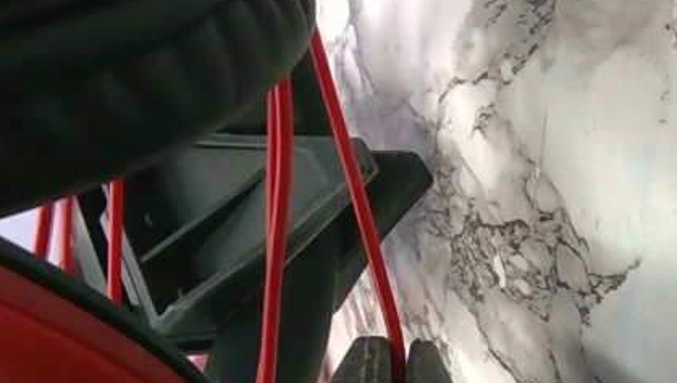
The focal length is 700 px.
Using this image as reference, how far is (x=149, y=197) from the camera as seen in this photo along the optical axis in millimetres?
239

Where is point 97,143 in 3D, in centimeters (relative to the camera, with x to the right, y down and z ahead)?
(-3.2, -0.6, 9.9)

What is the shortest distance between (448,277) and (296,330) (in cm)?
4.8

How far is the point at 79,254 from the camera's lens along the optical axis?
24.5cm

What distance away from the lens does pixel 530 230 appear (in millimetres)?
150

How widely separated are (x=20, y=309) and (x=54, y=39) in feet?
0.111

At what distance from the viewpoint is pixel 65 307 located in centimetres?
8.5

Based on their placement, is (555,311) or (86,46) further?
(555,311)

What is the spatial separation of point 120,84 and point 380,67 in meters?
0.172

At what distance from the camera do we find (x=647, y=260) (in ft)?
0.354

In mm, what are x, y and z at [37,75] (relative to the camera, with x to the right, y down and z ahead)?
(-36, -14, 93)

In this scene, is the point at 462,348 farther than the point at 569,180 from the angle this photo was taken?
Yes

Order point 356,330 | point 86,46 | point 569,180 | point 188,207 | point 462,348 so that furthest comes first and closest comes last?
point 356,330 → point 188,207 → point 462,348 → point 569,180 → point 86,46

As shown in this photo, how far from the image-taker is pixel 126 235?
9.01 inches

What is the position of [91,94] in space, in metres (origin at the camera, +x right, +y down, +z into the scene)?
(-0.032, -0.012, 0.098)

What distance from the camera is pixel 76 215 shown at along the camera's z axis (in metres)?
0.247

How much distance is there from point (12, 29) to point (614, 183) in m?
0.091

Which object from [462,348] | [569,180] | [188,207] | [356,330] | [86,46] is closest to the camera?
[86,46]

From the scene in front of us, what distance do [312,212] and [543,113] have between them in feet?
0.262

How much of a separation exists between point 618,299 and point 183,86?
3.11 inches

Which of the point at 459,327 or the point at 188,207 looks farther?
the point at 188,207

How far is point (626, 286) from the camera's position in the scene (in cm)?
11.5

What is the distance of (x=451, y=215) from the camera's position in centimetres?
20.0
